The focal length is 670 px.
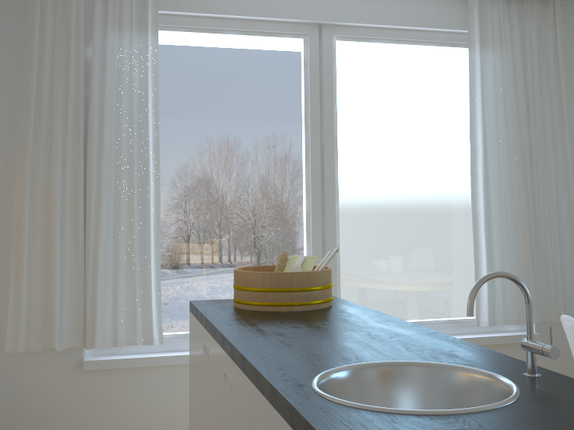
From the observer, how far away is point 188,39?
3886 mm

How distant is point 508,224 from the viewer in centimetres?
418

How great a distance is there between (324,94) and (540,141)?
143 centimetres

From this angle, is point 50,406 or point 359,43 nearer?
point 50,406

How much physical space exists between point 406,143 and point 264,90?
963mm

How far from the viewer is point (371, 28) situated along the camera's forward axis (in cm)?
414

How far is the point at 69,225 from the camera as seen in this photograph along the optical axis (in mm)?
3560

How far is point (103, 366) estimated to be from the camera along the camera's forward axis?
143 inches

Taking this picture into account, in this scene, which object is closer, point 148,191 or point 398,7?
point 148,191

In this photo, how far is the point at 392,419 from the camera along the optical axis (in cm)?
114

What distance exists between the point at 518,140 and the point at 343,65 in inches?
47.0

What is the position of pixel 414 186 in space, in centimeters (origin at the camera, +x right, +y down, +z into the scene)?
(80, -18, 424)

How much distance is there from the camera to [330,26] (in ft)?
13.4

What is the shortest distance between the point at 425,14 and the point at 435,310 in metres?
1.85

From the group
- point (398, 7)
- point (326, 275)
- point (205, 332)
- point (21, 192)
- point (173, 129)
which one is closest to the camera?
point (205, 332)

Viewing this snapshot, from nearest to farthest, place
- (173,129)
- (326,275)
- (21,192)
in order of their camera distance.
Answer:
(326,275), (21,192), (173,129)

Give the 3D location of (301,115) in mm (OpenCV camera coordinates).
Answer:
(86, -605, 4056)

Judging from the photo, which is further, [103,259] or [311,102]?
[311,102]

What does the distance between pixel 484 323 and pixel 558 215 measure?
85 centimetres

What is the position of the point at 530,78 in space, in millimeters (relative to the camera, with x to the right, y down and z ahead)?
(1563, -874, 4277)

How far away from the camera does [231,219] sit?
395 cm

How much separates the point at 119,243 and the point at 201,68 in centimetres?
113

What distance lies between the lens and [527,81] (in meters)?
4.29
